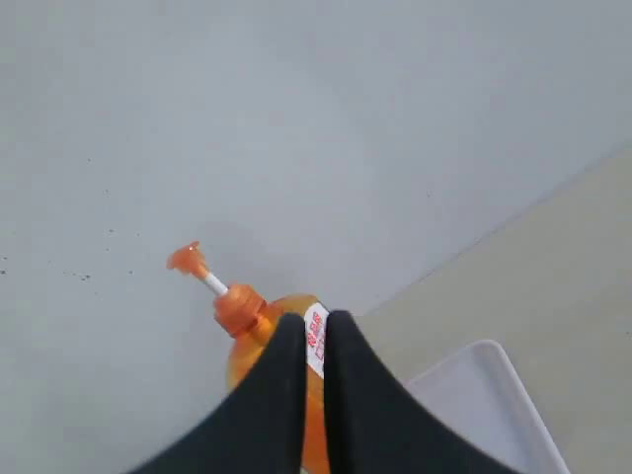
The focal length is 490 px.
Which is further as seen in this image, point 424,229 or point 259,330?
point 424,229

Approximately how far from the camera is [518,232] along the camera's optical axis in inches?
24.12

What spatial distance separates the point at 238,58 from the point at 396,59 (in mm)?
193

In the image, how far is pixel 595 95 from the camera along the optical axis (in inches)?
23.31

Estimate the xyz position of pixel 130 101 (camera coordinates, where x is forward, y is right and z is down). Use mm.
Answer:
(632, -237, -149)

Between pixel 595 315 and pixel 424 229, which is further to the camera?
pixel 424 229

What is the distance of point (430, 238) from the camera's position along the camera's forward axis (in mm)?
676

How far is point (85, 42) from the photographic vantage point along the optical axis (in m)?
0.61

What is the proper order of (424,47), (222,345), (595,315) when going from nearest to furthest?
(595,315) < (424,47) < (222,345)

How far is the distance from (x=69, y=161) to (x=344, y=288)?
1.389 ft

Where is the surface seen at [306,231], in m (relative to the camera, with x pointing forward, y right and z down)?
(0.686, -0.011, 0.021)

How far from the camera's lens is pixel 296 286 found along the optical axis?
72.2 centimetres

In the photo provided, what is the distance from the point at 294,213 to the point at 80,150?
0.30 meters

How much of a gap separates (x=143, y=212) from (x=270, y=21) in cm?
31.7

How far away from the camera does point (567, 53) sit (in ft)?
1.89

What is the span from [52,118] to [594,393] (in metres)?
0.68

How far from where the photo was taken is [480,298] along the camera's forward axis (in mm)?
558

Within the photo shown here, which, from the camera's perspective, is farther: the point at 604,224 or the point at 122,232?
the point at 122,232

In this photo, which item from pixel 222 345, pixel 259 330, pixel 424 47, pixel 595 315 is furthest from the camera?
pixel 222 345

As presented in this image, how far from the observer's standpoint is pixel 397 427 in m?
0.07

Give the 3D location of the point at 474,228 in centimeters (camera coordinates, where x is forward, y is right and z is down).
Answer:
(66.6, 21.8, 1.6)

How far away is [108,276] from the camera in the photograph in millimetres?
744

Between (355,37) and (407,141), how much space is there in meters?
0.14
